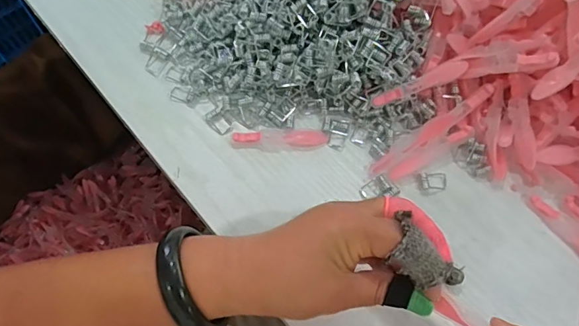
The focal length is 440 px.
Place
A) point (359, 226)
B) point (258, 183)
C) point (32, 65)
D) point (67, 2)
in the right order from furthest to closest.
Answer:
point (32, 65), point (67, 2), point (258, 183), point (359, 226)

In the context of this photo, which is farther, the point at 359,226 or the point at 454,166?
the point at 454,166

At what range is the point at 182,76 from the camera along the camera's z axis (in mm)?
389

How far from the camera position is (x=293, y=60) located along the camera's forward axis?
0.366 metres

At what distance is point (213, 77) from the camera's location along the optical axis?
0.384 metres

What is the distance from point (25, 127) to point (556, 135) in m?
0.940

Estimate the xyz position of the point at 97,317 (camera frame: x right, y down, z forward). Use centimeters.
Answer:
(-11.3, 9.1, 25.5)

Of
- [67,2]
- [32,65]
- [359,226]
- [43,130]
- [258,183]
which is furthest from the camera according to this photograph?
[43,130]

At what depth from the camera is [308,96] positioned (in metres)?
0.381

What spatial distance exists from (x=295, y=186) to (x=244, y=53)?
120 mm

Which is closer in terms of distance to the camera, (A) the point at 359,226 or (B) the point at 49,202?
(A) the point at 359,226

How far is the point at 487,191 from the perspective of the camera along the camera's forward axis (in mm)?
361

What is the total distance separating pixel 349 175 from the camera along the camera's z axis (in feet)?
1.181

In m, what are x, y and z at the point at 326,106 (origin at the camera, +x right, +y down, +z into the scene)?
(0.032, -0.048, 0.378)

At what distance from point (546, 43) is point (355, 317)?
24.5cm

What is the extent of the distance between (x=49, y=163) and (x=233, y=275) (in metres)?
0.922

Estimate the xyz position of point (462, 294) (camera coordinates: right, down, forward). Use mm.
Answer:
(127, 97, 325)

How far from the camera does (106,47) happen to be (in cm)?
39.9

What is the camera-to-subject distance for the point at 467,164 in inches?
14.42

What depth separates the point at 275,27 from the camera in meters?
0.368

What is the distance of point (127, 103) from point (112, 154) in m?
0.780

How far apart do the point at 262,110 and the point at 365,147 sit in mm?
93

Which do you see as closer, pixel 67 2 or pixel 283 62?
pixel 283 62
